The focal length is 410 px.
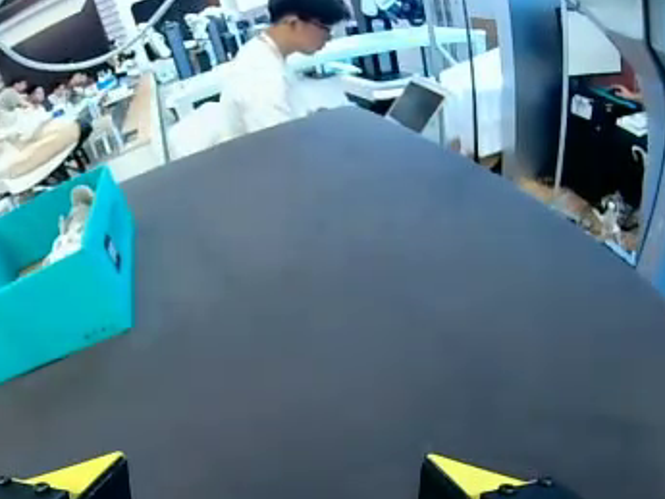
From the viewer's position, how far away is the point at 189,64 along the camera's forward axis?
173.75 inches

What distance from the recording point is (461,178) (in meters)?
0.694

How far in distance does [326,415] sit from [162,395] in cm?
18.6

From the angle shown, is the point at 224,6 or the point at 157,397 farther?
the point at 224,6

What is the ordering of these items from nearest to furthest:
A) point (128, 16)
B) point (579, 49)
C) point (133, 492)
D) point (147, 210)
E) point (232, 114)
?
point (133, 492) → point (147, 210) → point (232, 114) → point (579, 49) → point (128, 16)

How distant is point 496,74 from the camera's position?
196.2 cm

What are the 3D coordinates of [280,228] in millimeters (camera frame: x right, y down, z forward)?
(-82, -34, 642)

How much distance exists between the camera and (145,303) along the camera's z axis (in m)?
0.537

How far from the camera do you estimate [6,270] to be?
0.642 meters

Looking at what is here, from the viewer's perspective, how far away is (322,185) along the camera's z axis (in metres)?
0.739

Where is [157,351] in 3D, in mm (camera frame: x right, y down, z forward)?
(-214, 123, 456)

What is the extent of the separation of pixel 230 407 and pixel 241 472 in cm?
7.7

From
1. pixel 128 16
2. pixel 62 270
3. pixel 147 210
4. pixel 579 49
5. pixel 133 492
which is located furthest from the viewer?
pixel 128 16

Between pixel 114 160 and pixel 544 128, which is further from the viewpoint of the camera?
pixel 114 160

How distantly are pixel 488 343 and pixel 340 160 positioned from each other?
0.528 metres

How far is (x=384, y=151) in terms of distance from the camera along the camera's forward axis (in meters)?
0.835

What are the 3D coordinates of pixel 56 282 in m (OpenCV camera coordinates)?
(-0.334, 0.031, 0.415)

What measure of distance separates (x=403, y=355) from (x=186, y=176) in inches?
28.48

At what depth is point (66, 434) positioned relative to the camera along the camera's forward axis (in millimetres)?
359

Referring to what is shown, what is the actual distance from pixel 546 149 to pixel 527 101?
0.311 metres

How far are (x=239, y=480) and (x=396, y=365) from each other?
188mm

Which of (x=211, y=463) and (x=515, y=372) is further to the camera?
(x=515, y=372)

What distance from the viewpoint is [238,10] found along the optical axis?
219.19 inches
